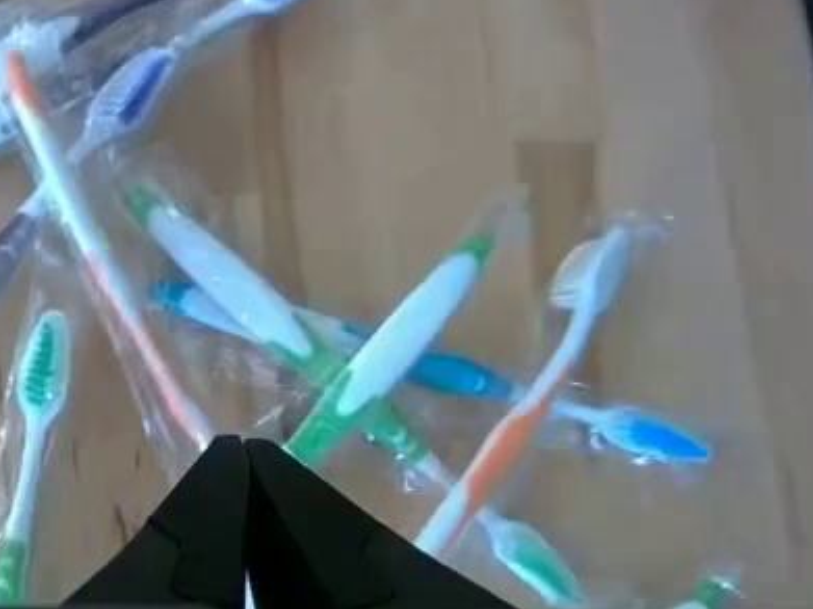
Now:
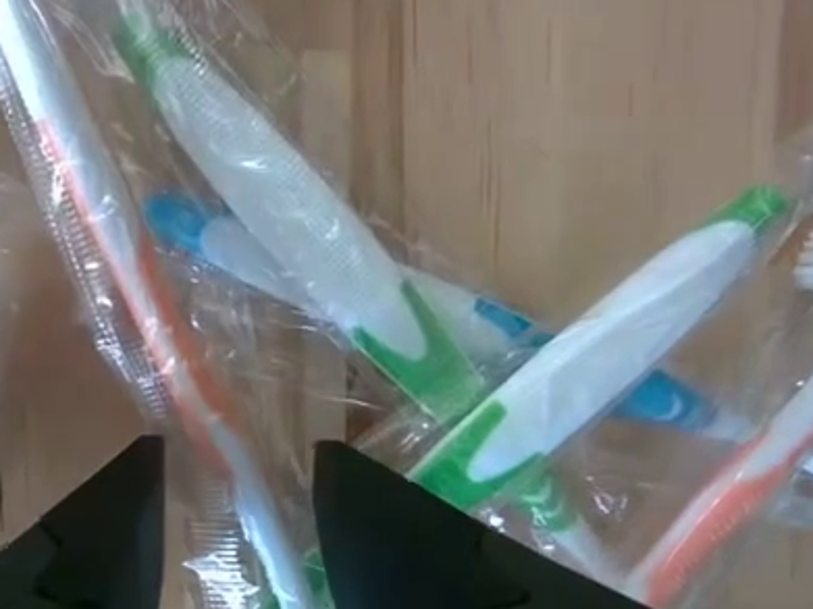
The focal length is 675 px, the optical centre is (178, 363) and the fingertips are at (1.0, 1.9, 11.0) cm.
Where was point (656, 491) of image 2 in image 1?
[475, 435]
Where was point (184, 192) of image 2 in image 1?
[171, 276]
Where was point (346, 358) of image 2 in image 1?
[276, 366]
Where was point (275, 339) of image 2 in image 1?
[231, 357]
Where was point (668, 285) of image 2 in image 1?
[429, 292]
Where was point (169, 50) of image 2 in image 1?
[153, 202]
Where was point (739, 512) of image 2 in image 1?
[517, 438]
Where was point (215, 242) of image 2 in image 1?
[190, 303]
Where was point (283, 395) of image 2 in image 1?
[238, 390]
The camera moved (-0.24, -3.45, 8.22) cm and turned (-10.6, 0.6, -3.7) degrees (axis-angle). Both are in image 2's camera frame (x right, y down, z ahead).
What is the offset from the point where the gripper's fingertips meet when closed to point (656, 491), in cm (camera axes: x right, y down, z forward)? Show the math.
Match in image 1: (475, 435)
Lens distortion: small
Without the rotation = (475, 435) rotated by (10.6, -0.6, 3.7) degrees = (464, 328)
Disparity in x = 464 - 656 = -192 px
Pixels from centre = 464 - 178 = 286 px
Depth = (focal length * move right - pixels from centre * move ahead) / disparity = (675 * (-0.24) - 286 * 8.22) / (-192) = (-162 - 2350.92) / (-192) = -2512.92 / (-192) = 13.1 cm
Right of the camera = (x - centre x) * depth / focal length = (656 - 178) * 13.1 / 675 = 9.3 cm
Down from the camera = (y - centre y) * depth / focal length = (491 - 363) * 13.1 / 675 = 2.5 cm
Offset = (right, down, depth) - fingertips = (9.3, 2.5, 13.1) - (1.0, 1.9, 11.0) = (8.3, 0.6, 2.1) cm
Would closing now pinch that exact spot? no
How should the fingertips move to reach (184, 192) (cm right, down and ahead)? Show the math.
Match in image 1: (171, 276)
Lens distortion: small
Without the rotation = (171, 276) rotated by (10.6, -0.6, 3.7) degrees = (173, 144)
Disparity in y = 144 - 192 = -48 px
Pixels from centre = 144 - 363 = -219 px
Depth = (focal length * move down - pixels from centre * move ahead) / disparity = (675 * (-3.45) - (-219) * 8.22) / (-48) = (-2328.75 - (-1800.18)) / (-48) = -528.57 / (-48) = 11.0 cm
Right of the camera = (x - centre x) * depth / focal length = (184 - 178) * 11.0 / 675 = 0.1 cm
Down from the camera = (y - centre y) * depth / focal length = (192 - 363) * 11.0 / 675 = -2.8 cm
Offset = (right, down, depth) - fingertips = (0.1, -2.8, 11.0) - (1.0, 1.9, 11.0) = (-0.9, -4.7, 0.0) cm
Would closing now pinch that exact spot? no
